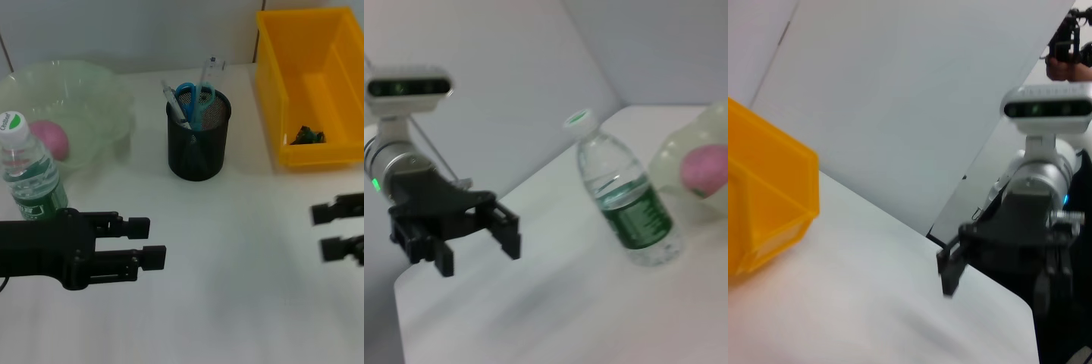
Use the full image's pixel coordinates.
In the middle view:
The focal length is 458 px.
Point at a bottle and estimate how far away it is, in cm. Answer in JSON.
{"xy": [625, 197], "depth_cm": 45.6}
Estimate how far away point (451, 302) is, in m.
0.676
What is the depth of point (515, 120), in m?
0.932
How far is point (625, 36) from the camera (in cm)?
81.3
